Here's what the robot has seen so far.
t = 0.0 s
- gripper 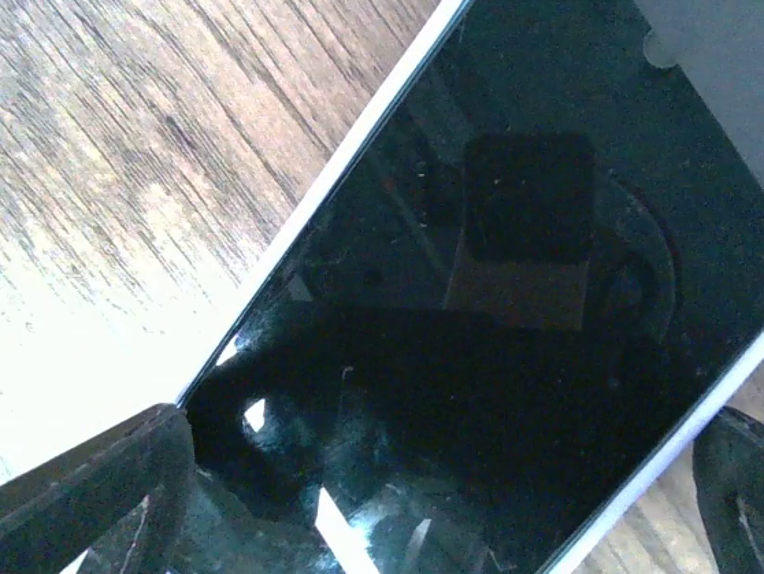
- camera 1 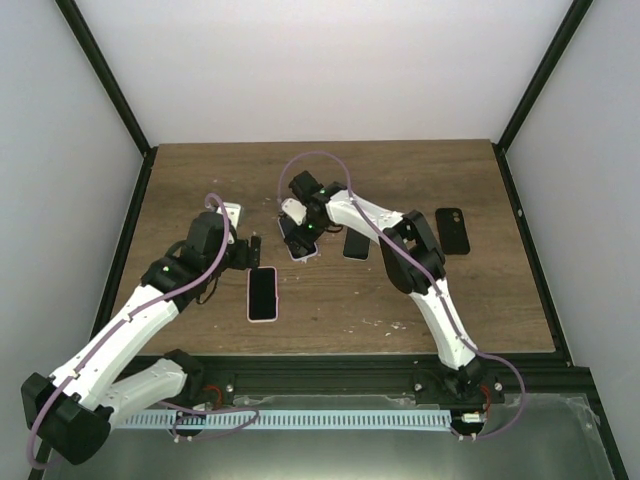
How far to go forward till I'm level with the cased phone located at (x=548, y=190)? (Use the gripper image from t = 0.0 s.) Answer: About 16 millimeters
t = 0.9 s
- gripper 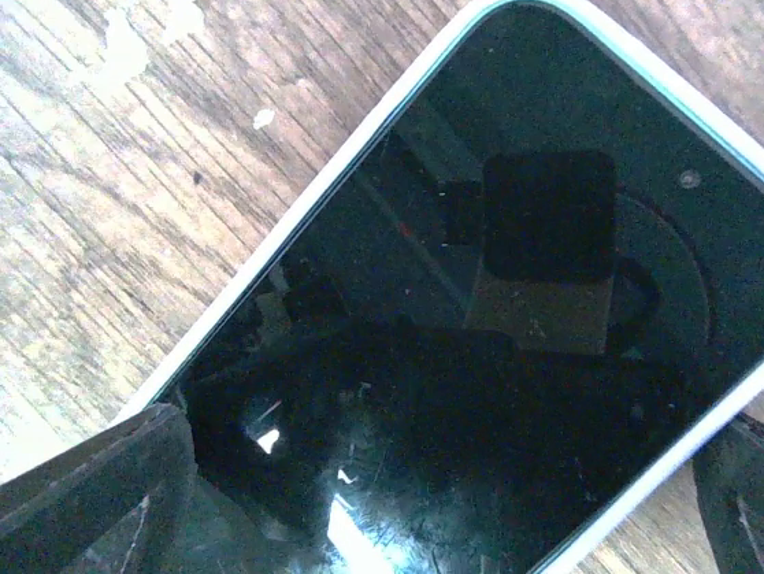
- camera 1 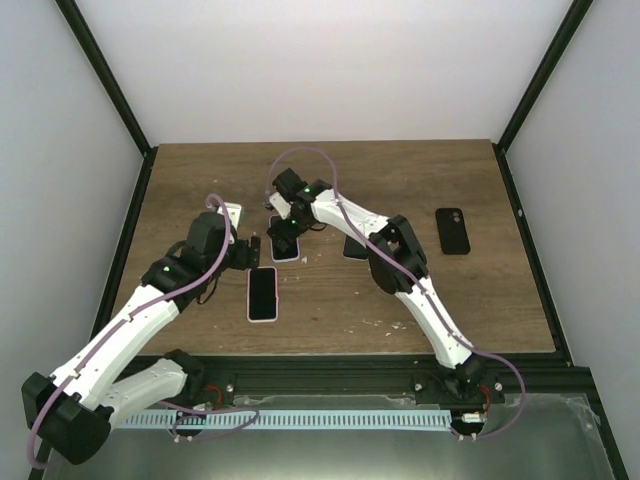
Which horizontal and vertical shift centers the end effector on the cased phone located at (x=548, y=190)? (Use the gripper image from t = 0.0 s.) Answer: Right 18 millimeters; up 41 millimeters
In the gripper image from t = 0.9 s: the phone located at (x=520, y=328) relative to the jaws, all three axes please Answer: Right 13 millimeters; up 20 millimeters; forward 5 millimeters
